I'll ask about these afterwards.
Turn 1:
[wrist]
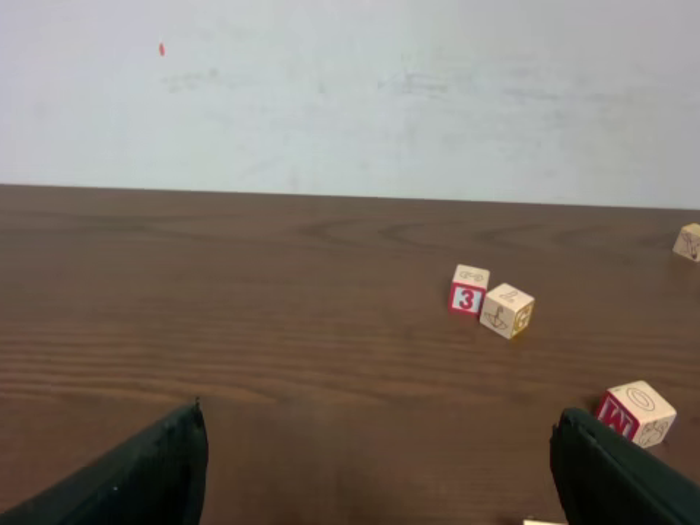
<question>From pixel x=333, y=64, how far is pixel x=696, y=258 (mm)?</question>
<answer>roughly 461 mm</answer>
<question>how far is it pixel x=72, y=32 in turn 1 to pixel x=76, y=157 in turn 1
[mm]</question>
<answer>Estimated: 144 mm.</answer>
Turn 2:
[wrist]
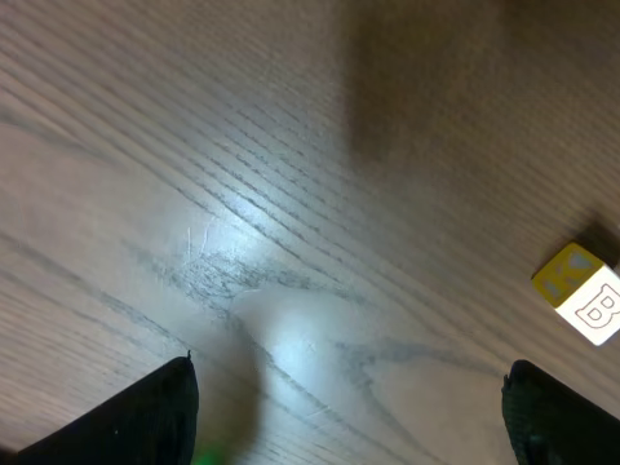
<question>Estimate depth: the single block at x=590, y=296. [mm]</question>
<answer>Looks like 173 mm.</answer>
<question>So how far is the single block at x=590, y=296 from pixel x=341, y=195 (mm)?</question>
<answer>Around 121 mm.</answer>
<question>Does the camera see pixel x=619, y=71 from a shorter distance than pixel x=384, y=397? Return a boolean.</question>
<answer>true</answer>
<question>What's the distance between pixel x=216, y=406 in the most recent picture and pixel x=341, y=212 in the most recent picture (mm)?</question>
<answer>I'd say 137 mm.</answer>
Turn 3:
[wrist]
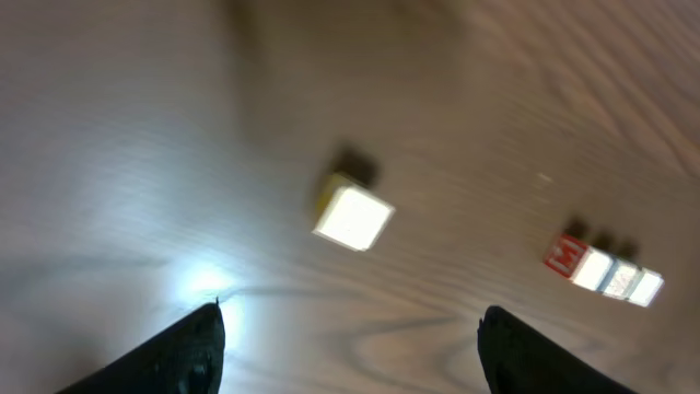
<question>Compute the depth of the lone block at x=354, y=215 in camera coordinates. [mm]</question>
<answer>195 mm.</answer>
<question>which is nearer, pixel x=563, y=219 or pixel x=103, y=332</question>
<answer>Pixel x=103, y=332 is closer.</answer>
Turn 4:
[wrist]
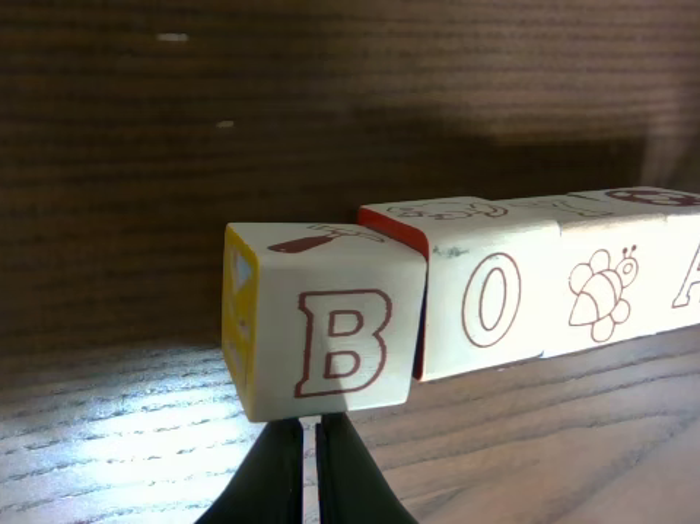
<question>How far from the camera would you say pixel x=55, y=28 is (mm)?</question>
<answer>Estimated at 76 mm.</answer>
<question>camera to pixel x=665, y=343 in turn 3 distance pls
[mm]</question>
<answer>Its depth is about 407 mm.</answer>
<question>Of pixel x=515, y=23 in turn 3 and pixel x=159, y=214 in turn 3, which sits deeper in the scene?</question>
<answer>Pixel x=515, y=23 in turn 3 is further away.</answer>
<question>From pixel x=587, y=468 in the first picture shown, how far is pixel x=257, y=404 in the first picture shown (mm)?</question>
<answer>Roughly 268 mm.</answer>
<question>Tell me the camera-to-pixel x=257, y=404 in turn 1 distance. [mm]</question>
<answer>Its depth is about 319 mm.</answer>
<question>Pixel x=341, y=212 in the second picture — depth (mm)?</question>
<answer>Maybe 203 mm.</answer>
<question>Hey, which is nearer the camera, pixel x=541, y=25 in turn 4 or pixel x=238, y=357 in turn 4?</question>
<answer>pixel x=238, y=357 in turn 4</answer>
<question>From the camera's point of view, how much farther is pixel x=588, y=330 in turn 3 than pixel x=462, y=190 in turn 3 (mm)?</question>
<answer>About 103 mm.</answer>
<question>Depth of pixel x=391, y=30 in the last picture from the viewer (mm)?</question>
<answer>It's about 101 mm away.</answer>
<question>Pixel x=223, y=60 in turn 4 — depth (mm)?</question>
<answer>Roughly 89 mm from the viewpoint.</answer>
